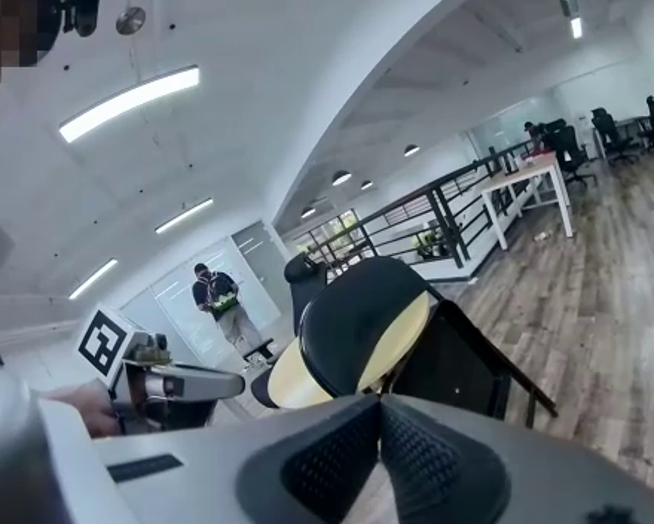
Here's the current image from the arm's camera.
Query: What's farther from the viewpoint: the spot at (253, 274) or the spot at (559, 128)? Tell me briefly.
Result: The spot at (253, 274) is the farther one.
Query: The spot at (302, 160) or the spot at (408, 277), which one's closer? Tell me briefly.
Result: That would be the spot at (408, 277).
Query: Find the distance between the spot at (324, 335) and the camera. Tell me briefly.
Result: It's roughly 0.46 m from the lens.
Query: What's the distance to the spot at (231, 381) from the camera position? Tell me briefly.
Result: About 0.23 m from the camera.
Query: how far is the spot at (408, 277) from the spot at (253, 274) in real life
Tell me briefly.
Result: 5.25 m
Query: Please determine how far apart the spot at (324, 335) and the spot at (559, 128) are. Tell me briefly.
Result: The distance is about 4.30 m.
